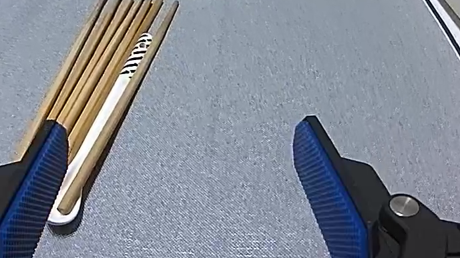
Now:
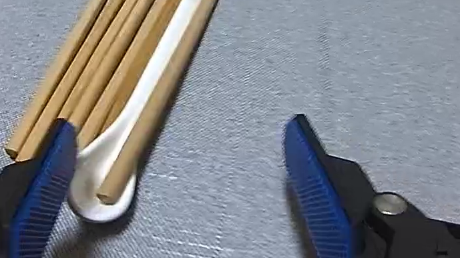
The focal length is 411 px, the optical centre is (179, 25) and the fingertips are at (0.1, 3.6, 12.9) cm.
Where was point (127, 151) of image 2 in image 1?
[75, 183]
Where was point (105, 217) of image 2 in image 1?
[62, 221]
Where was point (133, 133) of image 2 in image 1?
[80, 172]
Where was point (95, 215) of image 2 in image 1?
[55, 220]
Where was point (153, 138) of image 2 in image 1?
[93, 176]
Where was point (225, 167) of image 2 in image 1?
[137, 192]
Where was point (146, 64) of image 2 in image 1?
[90, 127]
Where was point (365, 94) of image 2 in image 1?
[238, 144]
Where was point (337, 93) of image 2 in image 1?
[218, 144]
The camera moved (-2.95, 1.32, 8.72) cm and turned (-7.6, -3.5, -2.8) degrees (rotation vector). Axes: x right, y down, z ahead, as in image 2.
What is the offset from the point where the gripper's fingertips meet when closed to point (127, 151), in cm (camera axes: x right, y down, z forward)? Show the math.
In image 1: (75, 183)
Lens distortion: too large to triangulate
Depth by eye ≈ 13.6 cm
Right of the camera ≈ -1.8 cm
Down from the camera ≈ 4.3 cm
From the fingertips = (right, down, depth) - fingertips = (-1.8, 4.3, 13.6) - (0.1, 3.6, 12.9) = (-1.9, 0.7, 0.7) cm
Would closing now pinch that exact spot? yes
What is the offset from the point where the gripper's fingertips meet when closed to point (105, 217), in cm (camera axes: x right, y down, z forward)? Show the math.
In image 1: (62, 221)
Lens distortion: too large to triangulate
Depth by eye ≈ 11.8 cm
Right of the camera ≈ -2.3 cm
Down from the camera ≈ 6.1 cm
From the fingertips = (right, down, depth) - fingertips = (-2.3, 6.1, 11.8) - (0.1, 3.6, 12.9) = (-2.4, 2.5, -1.1) cm
Would closing now pinch that exact spot? no
